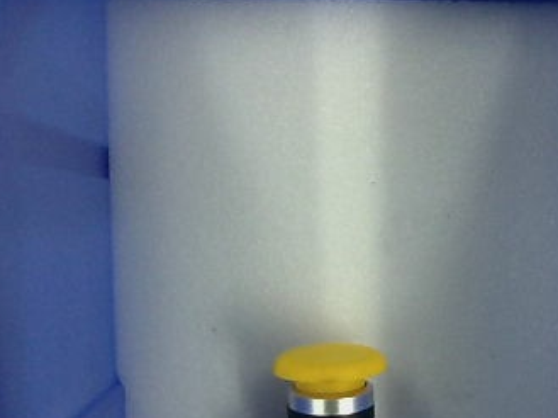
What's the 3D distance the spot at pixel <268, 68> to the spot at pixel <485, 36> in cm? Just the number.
8.0
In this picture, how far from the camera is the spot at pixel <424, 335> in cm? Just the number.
28.3
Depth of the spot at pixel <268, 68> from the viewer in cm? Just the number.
28.8
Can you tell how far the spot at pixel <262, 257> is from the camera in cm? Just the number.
28.6
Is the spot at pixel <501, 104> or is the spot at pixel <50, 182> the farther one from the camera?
spot at pixel <501, 104>
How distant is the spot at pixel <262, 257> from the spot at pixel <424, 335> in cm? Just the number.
6.6
